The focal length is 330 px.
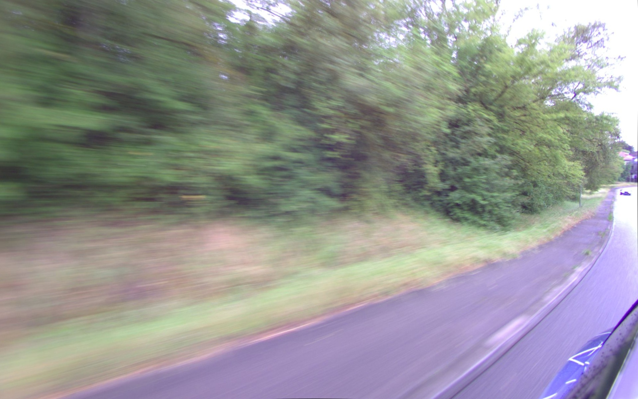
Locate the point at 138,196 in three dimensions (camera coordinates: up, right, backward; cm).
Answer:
(-1, -311, -581)

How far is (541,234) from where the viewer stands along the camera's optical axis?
8524mm

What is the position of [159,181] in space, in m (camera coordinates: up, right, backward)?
(0.22, -2.51, -5.32)

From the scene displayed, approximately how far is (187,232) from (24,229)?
2.04 metres

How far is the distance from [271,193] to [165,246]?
2.85 metres

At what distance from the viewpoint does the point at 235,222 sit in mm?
5991

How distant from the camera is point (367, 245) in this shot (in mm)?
6922

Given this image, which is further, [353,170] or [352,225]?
[353,170]

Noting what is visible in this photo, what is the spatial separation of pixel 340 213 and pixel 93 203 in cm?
517

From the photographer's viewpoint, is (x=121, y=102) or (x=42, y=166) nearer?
(x=42, y=166)

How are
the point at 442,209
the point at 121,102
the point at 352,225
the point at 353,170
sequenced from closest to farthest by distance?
the point at 121,102 → the point at 352,225 → the point at 353,170 → the point at 442,209

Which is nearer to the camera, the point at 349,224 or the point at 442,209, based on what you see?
the point at 349,224

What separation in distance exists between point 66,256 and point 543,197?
2219cm

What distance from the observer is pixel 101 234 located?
187 inches

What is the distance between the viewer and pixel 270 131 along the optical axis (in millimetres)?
7884

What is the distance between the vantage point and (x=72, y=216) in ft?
15.7

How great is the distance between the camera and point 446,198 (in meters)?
12.4

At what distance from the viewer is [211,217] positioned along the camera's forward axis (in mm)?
5952

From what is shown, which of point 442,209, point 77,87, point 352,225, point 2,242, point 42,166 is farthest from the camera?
point 442,209

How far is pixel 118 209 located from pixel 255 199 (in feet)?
7.98

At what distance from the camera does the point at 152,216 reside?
5.39 meters

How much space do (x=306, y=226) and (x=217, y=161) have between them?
7.52 ft

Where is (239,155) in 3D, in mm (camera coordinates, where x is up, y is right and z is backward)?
(697, -1335, -5869)
